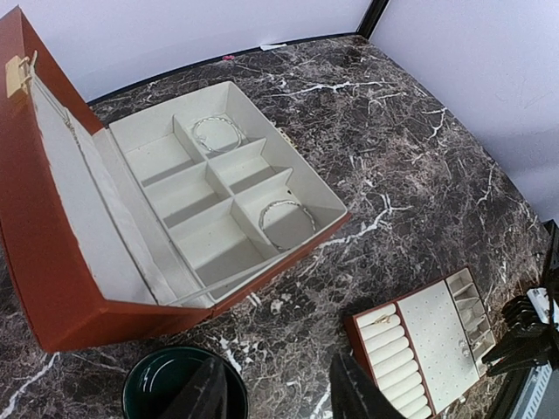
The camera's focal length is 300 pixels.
- To open up space between the gripper and the dark green cup near (160, 375), which way should the gripper move sideways?
- right
- To back the gripper away from the box near (144, 223) along the image's horizontal axis, should it move left or right?
- right
- Going by the picture alone, is the box near (144, 223) up or down from the dark green cup near (160, 375)? One word.
- up
